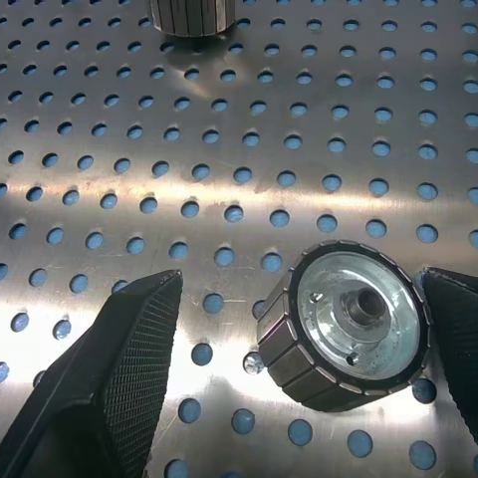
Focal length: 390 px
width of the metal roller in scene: 4.2 centimeters.
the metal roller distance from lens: 9.2 centimeters.
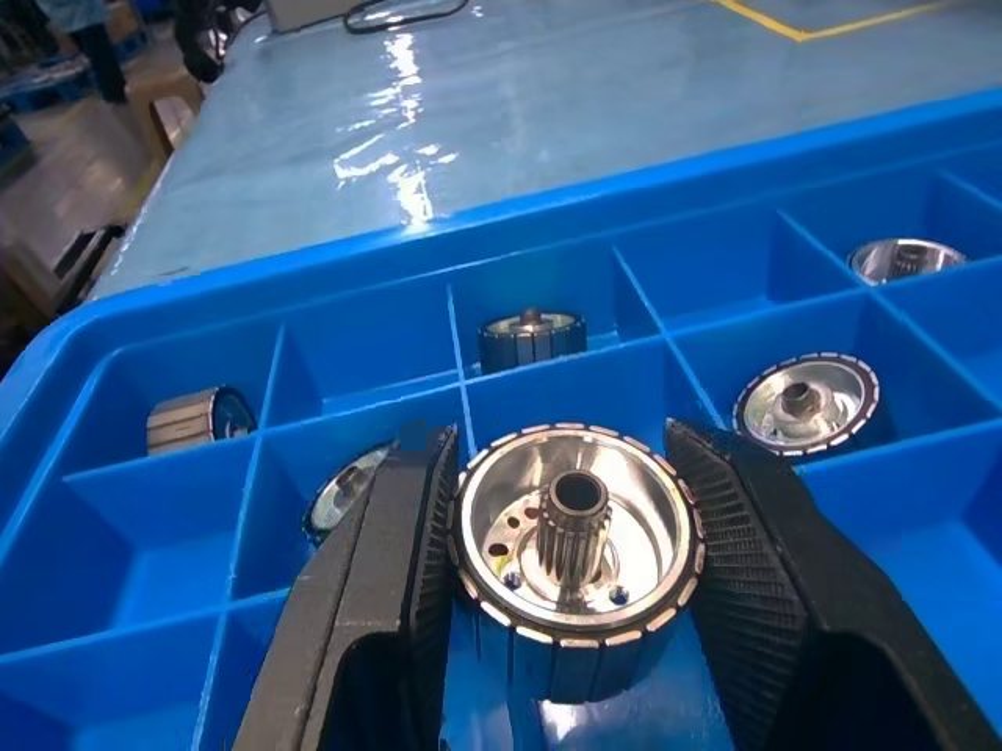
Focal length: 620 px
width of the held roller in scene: 3.3 centimeters.
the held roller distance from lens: 7.7 centimeters.
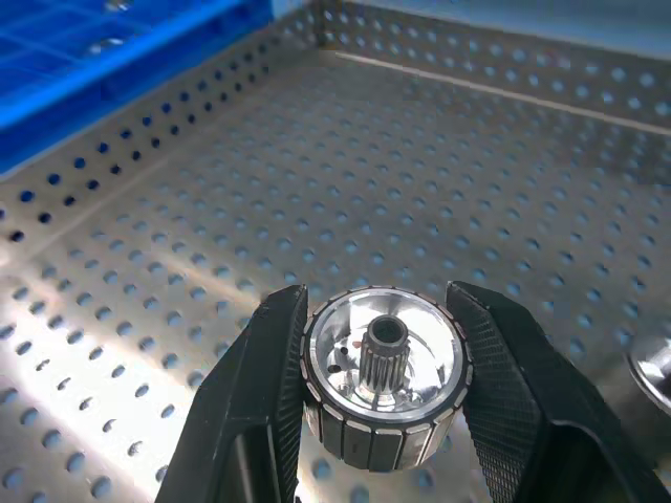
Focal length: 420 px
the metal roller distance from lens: 7.8 centimeters.
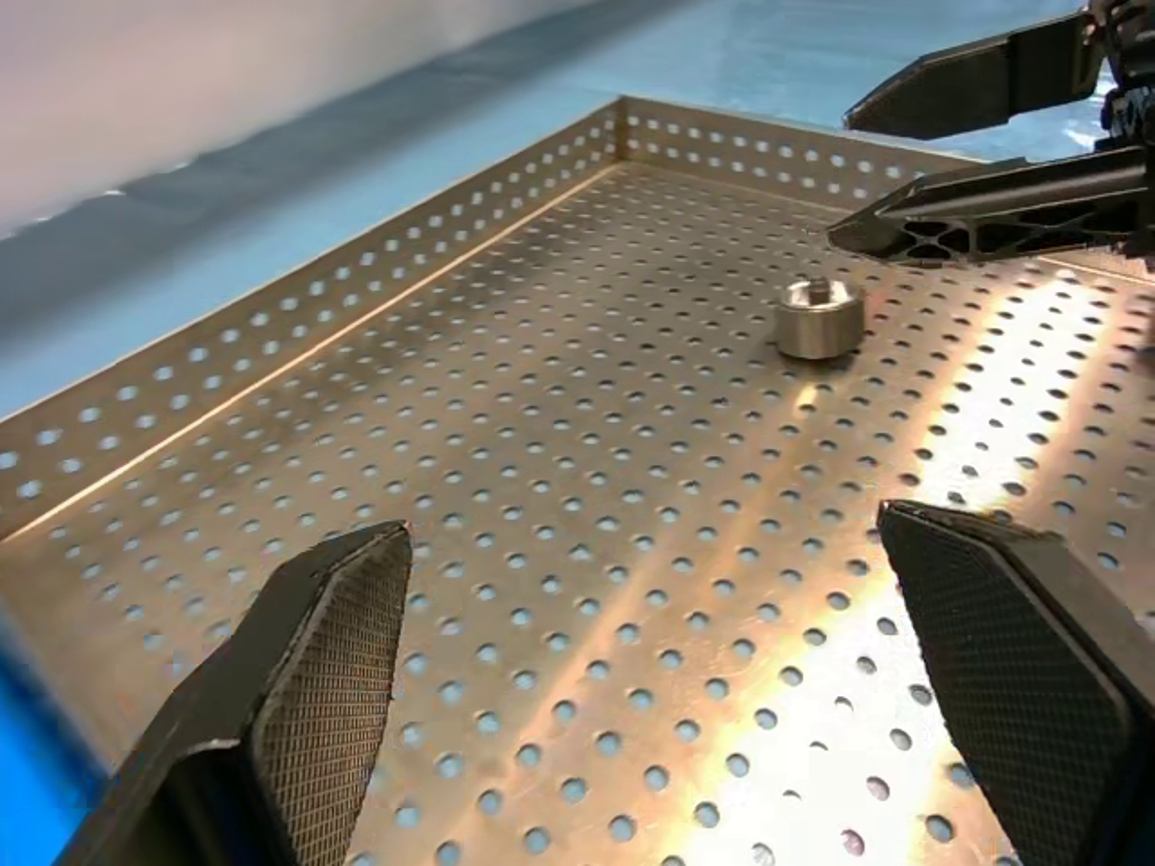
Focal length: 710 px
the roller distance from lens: 27.6 centimeters.
